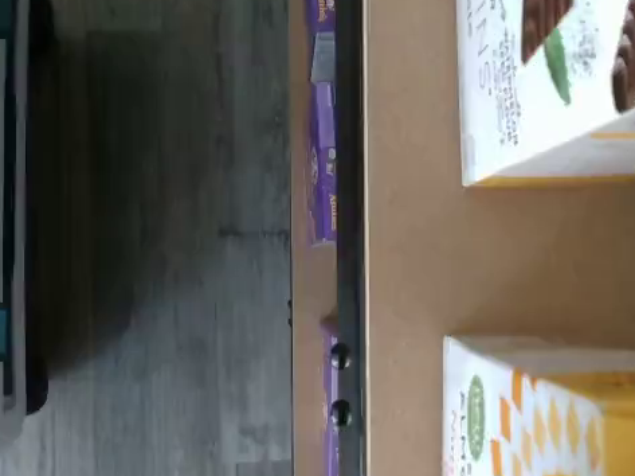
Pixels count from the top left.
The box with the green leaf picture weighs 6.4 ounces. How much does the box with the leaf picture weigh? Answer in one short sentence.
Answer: It weighs 6.4 ounces.
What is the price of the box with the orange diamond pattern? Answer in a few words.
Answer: Can't tell from the photo.
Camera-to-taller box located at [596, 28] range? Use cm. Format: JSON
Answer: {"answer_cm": 14.1}
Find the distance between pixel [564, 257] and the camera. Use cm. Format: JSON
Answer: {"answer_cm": 24.9}
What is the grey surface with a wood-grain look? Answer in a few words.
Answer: The floor
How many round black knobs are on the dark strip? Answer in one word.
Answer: Two
